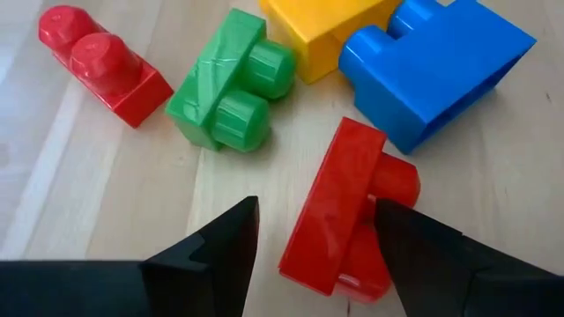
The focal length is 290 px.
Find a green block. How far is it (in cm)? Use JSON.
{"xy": [240, 76], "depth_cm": 12.8}
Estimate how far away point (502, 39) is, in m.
0.108
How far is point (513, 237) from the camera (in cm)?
11.1
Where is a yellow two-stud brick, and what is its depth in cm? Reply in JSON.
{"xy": [314, 25], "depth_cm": 12.5}
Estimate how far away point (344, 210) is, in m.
0.093
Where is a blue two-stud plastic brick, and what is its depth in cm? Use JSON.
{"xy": [424, 69], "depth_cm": 10.7}
